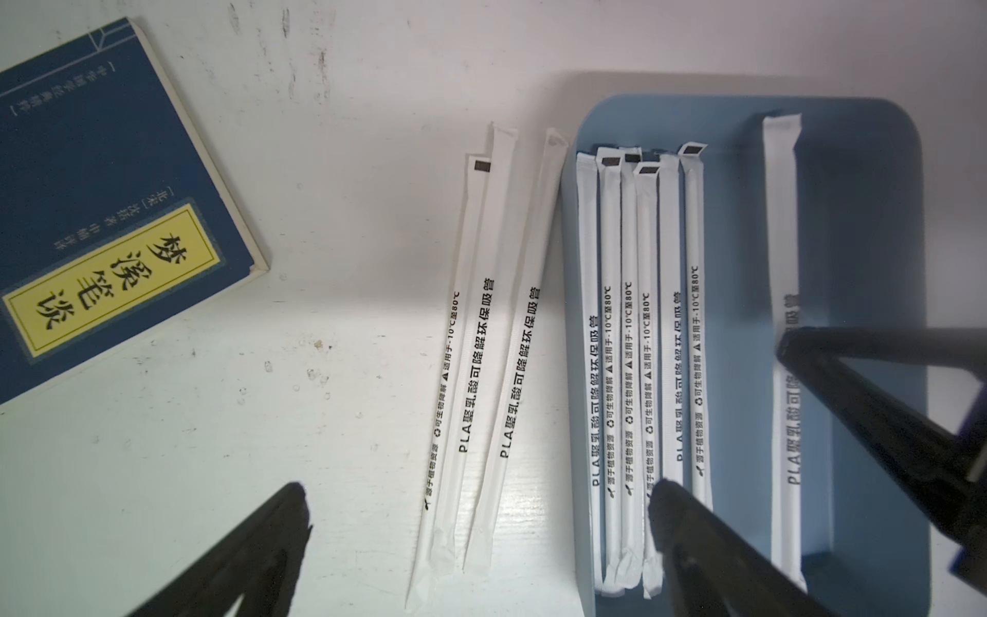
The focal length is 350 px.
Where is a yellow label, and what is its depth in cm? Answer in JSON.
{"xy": [166, 251], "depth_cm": 16.7}
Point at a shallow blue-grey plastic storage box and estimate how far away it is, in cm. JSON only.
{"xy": [858, 150], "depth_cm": 19.2}
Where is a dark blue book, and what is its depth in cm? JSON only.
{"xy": [125, 236], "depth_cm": 16.5}
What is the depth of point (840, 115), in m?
0.179
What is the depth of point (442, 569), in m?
0.193
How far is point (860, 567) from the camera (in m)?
0.204
